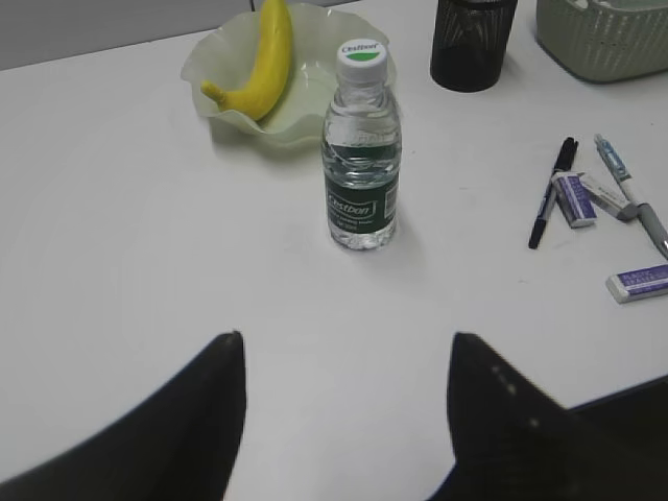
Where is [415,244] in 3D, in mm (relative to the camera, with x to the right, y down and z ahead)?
(69, 12, 432)

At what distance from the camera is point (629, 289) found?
385mm

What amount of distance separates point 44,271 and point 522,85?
0.500 meters

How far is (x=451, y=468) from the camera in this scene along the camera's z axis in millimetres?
324

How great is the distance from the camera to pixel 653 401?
34.7 cm

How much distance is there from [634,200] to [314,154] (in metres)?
0.289

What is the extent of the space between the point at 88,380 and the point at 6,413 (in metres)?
0.056

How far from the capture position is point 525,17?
64.2 centimetres

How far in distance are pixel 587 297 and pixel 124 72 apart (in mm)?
542

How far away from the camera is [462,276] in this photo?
411 mm

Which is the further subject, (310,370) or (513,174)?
(513,174)

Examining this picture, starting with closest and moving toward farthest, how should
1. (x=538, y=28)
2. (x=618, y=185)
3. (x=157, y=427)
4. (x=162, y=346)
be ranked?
1. (x=157, y=427)
2. (x=162, y=346)
3. (x=618, y=185)
4. (x=538, y=28)

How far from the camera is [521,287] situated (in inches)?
15.85

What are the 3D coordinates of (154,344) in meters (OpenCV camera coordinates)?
(-0.134, 0.085, 0.385)

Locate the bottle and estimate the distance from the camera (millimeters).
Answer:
(360, 146), 346 millimeters

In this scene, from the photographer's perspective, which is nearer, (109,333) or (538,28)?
(109,333)

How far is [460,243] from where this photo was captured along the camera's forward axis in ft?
1.415

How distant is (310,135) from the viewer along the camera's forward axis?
49.2 centimetres
